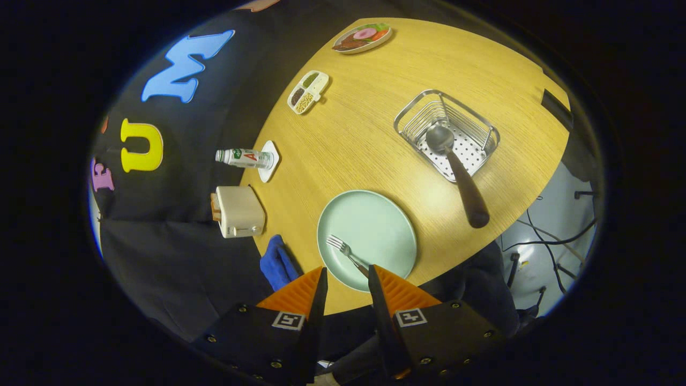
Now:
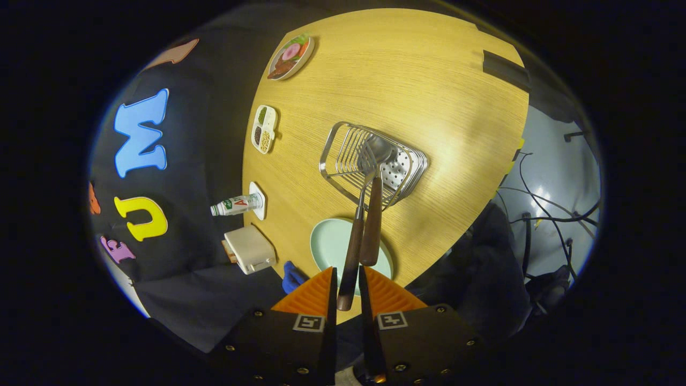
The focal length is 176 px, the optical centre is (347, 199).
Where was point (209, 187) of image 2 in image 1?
[221, 133]
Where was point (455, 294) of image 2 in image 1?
hidden
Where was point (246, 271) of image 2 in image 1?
[226, 234]
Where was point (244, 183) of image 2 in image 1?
[258, 141]
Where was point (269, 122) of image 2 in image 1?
[316, 86]
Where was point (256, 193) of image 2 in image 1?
[270, 153]
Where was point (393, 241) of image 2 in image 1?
[423, 233]
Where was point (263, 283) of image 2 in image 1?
[236, 254]
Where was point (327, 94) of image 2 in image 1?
[394, 75]
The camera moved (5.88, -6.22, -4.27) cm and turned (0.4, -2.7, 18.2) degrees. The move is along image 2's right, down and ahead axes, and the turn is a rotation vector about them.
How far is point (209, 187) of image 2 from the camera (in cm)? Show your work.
Match in image 1: (221, 133)
Lens distortion: too large to triangulate
Estimated depth: about 61.6 cm
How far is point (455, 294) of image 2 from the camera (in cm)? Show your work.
Match in image 1: hidden, so can't triangulate
Estimated depth: about 40.4 cm
